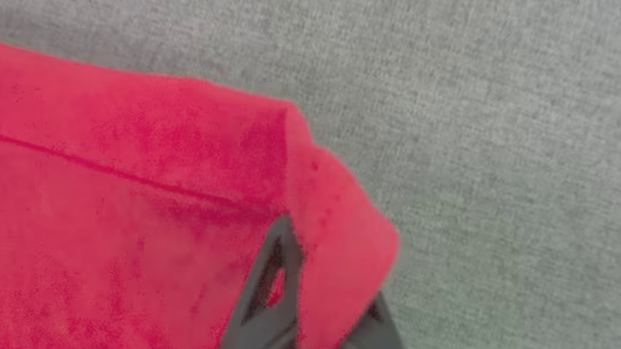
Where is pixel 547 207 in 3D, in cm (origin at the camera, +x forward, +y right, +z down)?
(16.1, 6.5, 0.9)

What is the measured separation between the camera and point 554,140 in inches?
6.42

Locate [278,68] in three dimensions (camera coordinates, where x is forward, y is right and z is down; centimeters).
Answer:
(16.3, -0.9, -3.0)

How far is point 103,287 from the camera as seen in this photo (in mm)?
142

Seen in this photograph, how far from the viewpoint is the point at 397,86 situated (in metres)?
0.163

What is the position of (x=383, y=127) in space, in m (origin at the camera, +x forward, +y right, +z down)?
(0.162, 0.020, -0.013)

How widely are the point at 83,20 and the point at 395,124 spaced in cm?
9.5

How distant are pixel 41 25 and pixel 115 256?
73mm

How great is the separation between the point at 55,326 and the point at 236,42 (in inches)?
3.47

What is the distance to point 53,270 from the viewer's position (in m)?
0.143

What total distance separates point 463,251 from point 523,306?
2.1 centimetres

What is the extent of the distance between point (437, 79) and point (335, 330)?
0.347 ft

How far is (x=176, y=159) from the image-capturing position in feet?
0.459

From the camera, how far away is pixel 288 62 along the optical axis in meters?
0.163

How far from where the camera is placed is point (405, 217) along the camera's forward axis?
0.159 meters

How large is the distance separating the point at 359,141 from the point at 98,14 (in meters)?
0.084

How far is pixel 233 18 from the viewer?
0.538ft

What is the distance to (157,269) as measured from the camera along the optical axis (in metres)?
0.138
